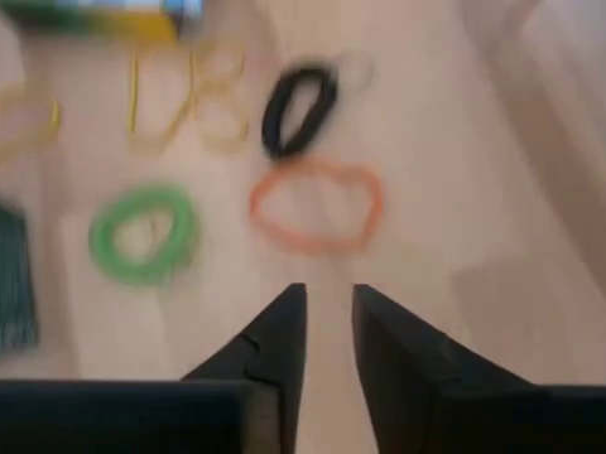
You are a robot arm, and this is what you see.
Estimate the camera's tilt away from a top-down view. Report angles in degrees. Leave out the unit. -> 15
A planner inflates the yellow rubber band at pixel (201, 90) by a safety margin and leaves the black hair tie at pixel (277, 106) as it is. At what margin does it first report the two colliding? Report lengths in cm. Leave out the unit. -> 0.9
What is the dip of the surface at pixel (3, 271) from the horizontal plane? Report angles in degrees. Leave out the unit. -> 87
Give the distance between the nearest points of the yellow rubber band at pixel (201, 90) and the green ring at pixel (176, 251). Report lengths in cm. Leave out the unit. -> 2.0
